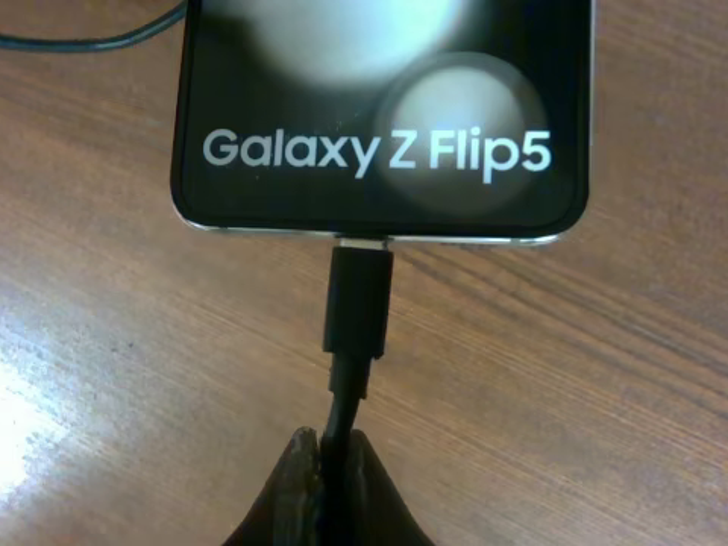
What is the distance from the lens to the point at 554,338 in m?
0.268

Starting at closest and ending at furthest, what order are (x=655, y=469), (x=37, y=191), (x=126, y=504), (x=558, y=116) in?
(x=558, y=116)
(x=655, y=469)
(x=126, y=504)
(x=37, y=191)

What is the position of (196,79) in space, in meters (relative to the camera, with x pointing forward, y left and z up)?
(0.081, 0.028, 0.033)

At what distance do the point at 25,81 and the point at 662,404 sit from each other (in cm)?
44.3

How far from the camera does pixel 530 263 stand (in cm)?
27.6

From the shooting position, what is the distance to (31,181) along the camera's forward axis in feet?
1.035

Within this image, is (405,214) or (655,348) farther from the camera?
(655,348)

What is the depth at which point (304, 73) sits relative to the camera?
0.079 metres

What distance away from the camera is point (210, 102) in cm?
8.1

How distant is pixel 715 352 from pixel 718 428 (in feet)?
0.123

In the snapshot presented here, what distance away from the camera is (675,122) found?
0.279 m

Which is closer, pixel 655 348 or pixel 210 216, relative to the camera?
pixel 210 216

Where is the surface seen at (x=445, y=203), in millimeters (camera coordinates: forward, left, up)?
(76, -12, 10)

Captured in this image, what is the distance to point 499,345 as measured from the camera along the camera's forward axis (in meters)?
0.271

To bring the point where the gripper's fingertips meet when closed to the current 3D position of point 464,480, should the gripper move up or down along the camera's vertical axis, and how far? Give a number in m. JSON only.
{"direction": "down", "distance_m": 0.075}

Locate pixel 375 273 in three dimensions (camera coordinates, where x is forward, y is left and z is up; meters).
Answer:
(0.083, -0.002, 0.000)

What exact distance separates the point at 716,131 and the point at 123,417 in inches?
14.69

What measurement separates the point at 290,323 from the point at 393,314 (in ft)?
0.196

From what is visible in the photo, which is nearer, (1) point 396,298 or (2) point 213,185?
(2) point 213,185

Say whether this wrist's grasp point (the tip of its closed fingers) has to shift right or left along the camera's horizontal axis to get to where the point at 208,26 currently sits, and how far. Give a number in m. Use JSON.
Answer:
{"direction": "left", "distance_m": 0.020}

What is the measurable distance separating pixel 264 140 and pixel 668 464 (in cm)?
27.0

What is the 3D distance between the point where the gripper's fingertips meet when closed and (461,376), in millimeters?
186

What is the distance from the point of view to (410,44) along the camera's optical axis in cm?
7.8

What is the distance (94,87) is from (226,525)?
29.2 centimetres

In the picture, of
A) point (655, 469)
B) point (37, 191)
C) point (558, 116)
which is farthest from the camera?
point (37, 191)

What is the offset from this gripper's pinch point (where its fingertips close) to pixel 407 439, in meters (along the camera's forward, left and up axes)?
(0.173, -0.029, -0.055)

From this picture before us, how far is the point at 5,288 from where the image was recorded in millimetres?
306
